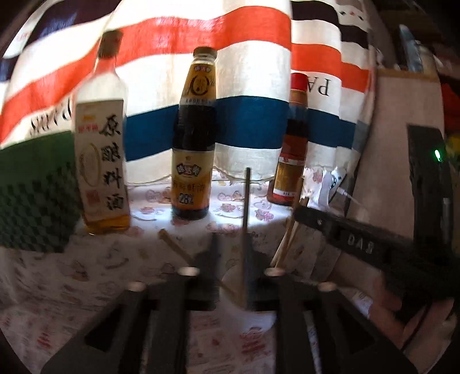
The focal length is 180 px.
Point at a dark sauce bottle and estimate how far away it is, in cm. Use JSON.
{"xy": [194, 138], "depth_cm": 21.1}
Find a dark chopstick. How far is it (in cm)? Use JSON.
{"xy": [246, 207], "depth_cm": 24.3}
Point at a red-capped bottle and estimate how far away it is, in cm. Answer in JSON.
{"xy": [293, 144], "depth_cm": 28.9}
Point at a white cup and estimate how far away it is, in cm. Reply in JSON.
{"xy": [228, 278], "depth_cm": 21.8}
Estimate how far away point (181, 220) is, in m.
0.243
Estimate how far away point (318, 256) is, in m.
0.394
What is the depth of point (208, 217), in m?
0.258
